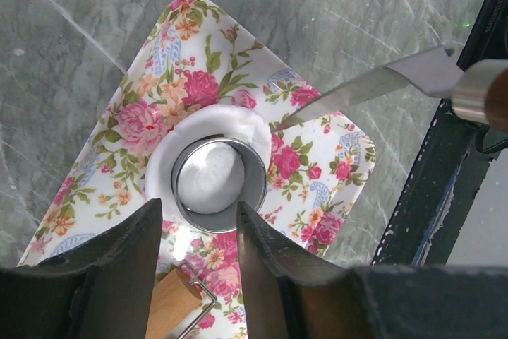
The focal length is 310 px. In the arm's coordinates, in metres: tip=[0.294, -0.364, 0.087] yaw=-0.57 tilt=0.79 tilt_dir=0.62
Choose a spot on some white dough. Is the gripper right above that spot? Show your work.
White dough: at (211, 176)
Where the gripper would land: (176, 187)
Gap right in the image ≈ 0.028 m
Gap up in the image ≈ 0.003 m
Image right, in the arm's axes = (cos(yaw), sin(yaw)) = (cos(-0.57), sin(-0.57)) = (0.842, -0.540)
Image up, in the arm's axes = (-sin(yaw), cos(yaw)) = (0.540, 0.842)
Move = gap right · image right + gap up · image up = 0.028 · (0.842, -0.540) + 0.003 · (0.540, 0.842) = (0.025, -0.013) m
New position = tip + move = (0.294, -0.364) + (0.025, -0.013) = (0.319, -0.377) m
Distance to move = √(0.025² + (-0.013)²) = 0.028 m
Lined up (within 0.02 m)? 0.028 ≥ 0.02, so no
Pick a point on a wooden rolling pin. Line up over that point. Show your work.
Wooden rolling pin: at (176, 296)
Where the gripper would land: (176, 187)
Gap right in the image ≈ -0.001 m
Gap up in the image ≈ -0.075 m
Image right, in the arm's axes = (cos(yaw), sin(yaw)) = (cos(-0.57), sin(-0.57)) = (0.842, -0.540)
Image up, in the arm's axes = (-sin(yaw), cos(yaw)) = (0.540, 0.842)
Move = gap right · image right + gap up · image up = -0.001 · (0.842, -0.540) + (-0.075) · (0.540, 0.842) = (-0.041, -0.063) m
New position = tip + move = (0.294, -0.364) + (-0.041, -0.063) = (0.253, -0.427) m
Distance to move = √((-0.041)² + (-0.063)²) = 0.075 m
Already lined up (within 0.02 m)? 0.075 ≥ 0.02, so no
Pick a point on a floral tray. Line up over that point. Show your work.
Floral tray: at (202, 65)
Where the gripper would land: (176, 187)
Gap right in the image ≈ 0.024 m
Gap up in the image ≈ 0.079 m
Image right, in the arm's axes = (cos(yaw), sin(yaw)) = (cos(-0.57), sin(-0.57)) = (0.842, -0.540)
Image up, in the arm's axes = (-sin(yaw), cos(yaw)) = (0.540, 0.842)
Move = gap right · image right + gap up · image up = 0.024 · (0.842, -0.540) + 0.079 · (0.540, 0.842) = (0.063, 0.054) m
New position = tip + move = (0.294, -0.364) + (0.063, 0.054) = (0.357, -0.310) m
Distance to move = √(0.063² + 0.054²) = 0.083 m
Already lined up (within 0.02 m)? 0.083 ≥ 0.02, so no
